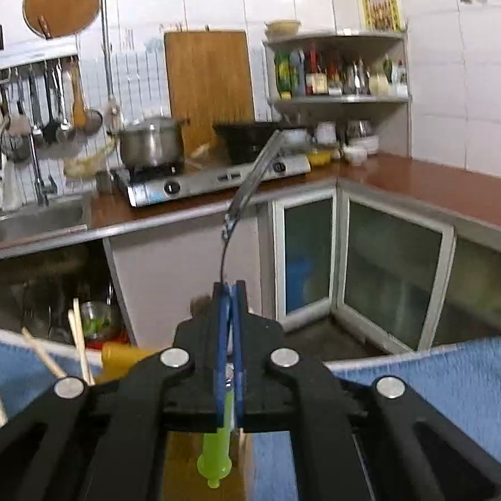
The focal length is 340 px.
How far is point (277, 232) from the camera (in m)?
1.268
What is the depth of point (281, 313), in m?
1.388
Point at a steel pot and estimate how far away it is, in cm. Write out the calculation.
Position in the image: (153, 141)
Edge pixels: (119, 147), (182, 137)
Size in the image = √((182 - 119)² + (147 - 137)²) = 64 px
Physical size ≈ 23.4 cm
Depth = focal length · physical size / size in the image = 340 · 23.4 / 64 = 124.3 cm
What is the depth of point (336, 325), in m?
1.506
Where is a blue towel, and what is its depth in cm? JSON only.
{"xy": [485, 386], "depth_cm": 30.4}
